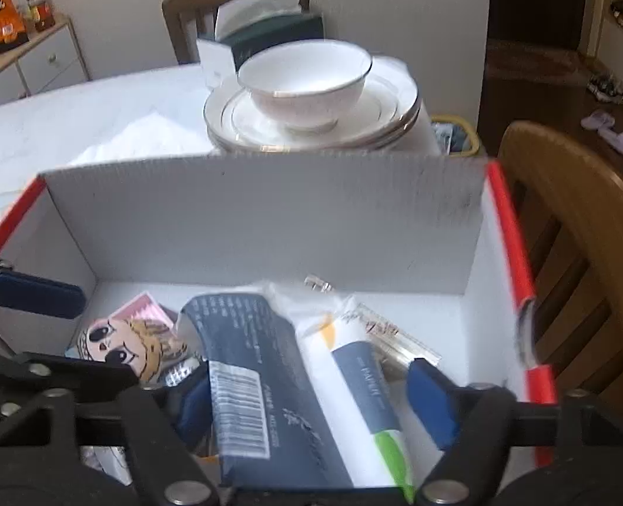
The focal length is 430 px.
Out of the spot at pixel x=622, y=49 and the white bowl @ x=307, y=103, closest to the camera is the white bowl @ x=307, y=103.
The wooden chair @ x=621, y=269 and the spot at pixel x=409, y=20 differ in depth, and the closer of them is the wooden chair @ x=621, y=269.
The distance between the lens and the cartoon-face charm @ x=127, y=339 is 20.1 centimetres.
